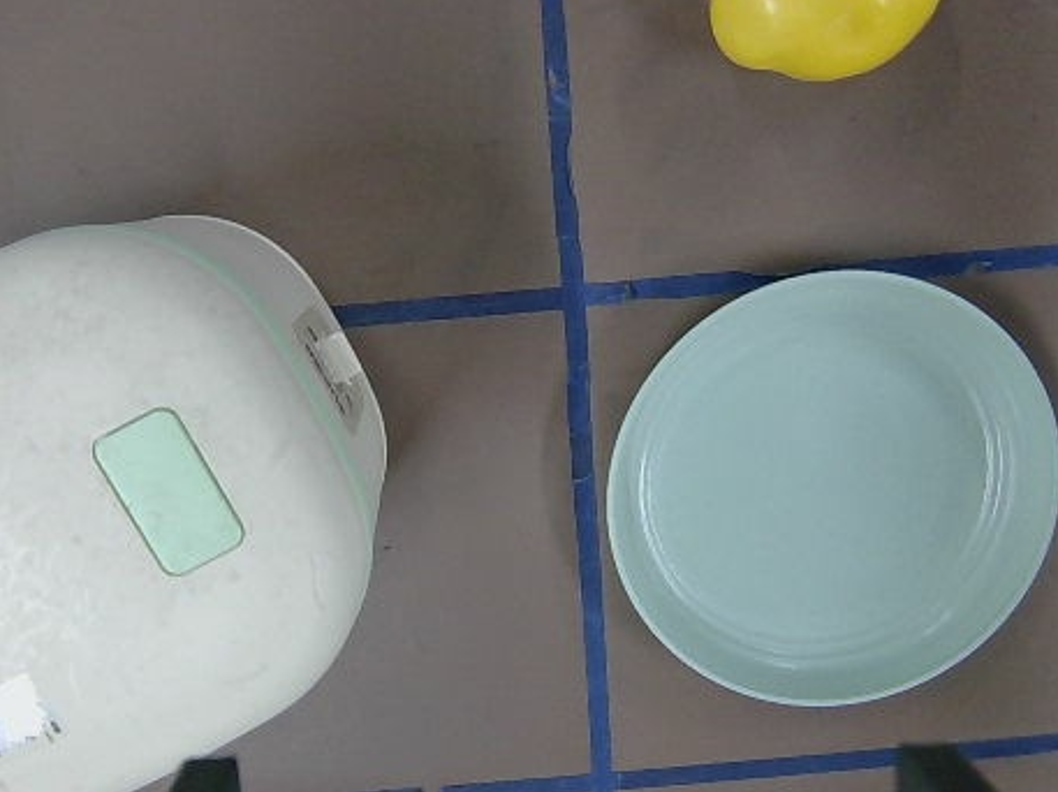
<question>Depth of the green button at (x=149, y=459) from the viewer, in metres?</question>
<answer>I'd say 0.297 m.</answer>
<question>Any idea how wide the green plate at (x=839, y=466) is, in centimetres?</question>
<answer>Something like 20.2 cm.</answer>
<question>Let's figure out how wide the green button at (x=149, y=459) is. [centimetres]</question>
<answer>It's about 2.6 cm across.</answer>
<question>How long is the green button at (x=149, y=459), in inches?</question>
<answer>Maybe 1.7 in.</answer>
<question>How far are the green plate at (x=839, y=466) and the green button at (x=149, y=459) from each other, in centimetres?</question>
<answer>roughly 32.2 cm</answer>
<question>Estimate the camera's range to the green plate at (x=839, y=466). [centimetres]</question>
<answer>Close to 49.2 cm.</answer>
